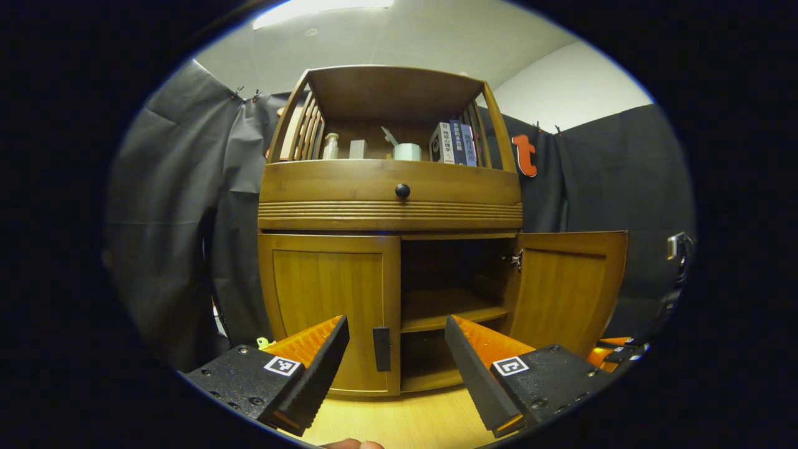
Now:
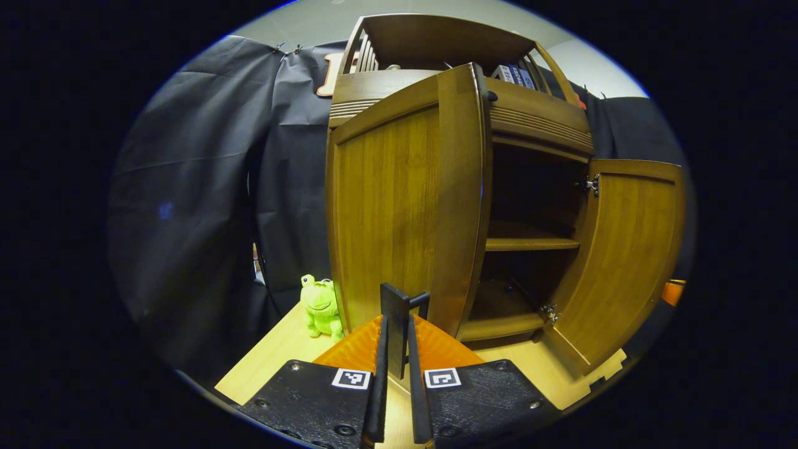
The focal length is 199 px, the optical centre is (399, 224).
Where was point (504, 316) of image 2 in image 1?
[446, 372]
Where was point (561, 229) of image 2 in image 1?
[493, 297]
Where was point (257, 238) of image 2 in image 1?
[216, 301]
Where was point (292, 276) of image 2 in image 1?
[252, 334]
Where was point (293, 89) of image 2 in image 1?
[245, 149]
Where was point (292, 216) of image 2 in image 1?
[244, 282]
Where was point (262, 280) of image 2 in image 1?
[224, 334]
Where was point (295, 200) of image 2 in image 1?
[246, 267]
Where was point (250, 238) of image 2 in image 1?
[210, 299]
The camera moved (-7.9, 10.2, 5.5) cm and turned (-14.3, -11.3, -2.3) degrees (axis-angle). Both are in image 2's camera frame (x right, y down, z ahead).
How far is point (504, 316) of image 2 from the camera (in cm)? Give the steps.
Match in image 1: (446, 372)
Lens distortion: too large to triangulate
Depth ≈ 46.0 cm
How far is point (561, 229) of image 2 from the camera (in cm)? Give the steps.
Match in image 1: (493, 297)
Lens distortion: too large to triangulate
Depth ≈ 37.9 cm
